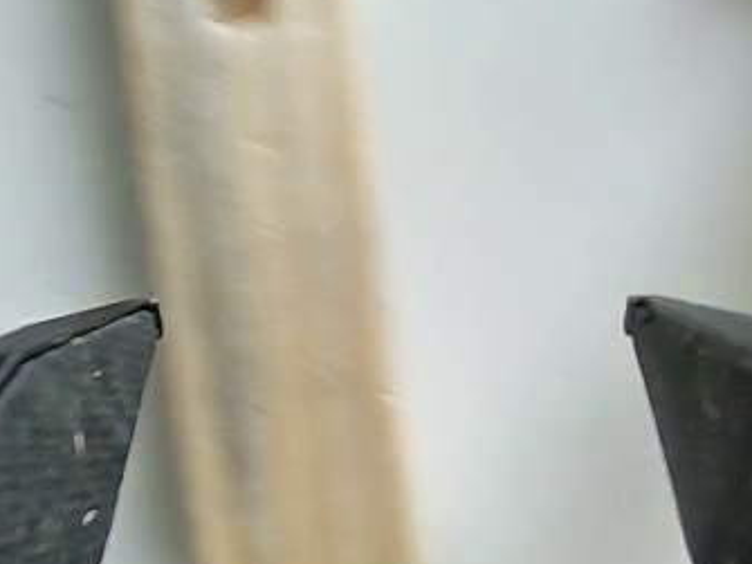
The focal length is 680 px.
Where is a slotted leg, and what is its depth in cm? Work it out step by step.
Location: (250, 147)
Edge pixels: (137, 151), (358, 124)
Size in pixels = √((358 − 137)² + (151 − 124)²) = 223 px
Actual size ≈ 3.6 cm
Depth = focal length × actual size ÷ size in pixels = 680 × 3.6 ÷ 223 = 11.0 cm
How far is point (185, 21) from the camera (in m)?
0.110
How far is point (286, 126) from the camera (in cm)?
11.2
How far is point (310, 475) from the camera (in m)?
0.113
